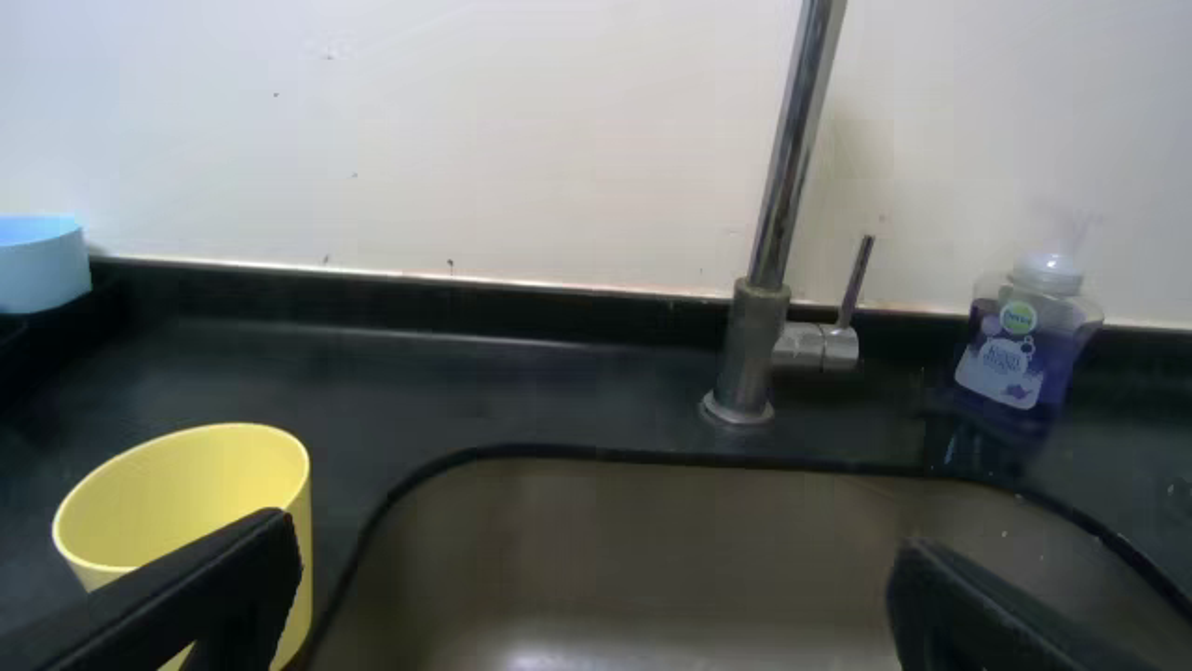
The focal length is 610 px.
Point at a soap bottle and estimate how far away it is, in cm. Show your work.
Location: (1032, 317)
Endpoints: (981, 424), (1062, 254)
Apparent size = √((1062 - 981)² + (424 - 254)²) = 188 px
Actual size ≈ 13.1 cm
Distance from the camera = focal length × actual size / apparent size = 610 × 13.1 / 188 = 42.5 cm
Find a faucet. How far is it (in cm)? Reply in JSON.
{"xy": [768, 343], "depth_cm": 39.8}
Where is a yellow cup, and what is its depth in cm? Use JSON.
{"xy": [216, 472], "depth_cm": 24.6}
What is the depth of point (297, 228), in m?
0.470
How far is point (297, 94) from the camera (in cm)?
42.6
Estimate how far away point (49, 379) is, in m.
0.400
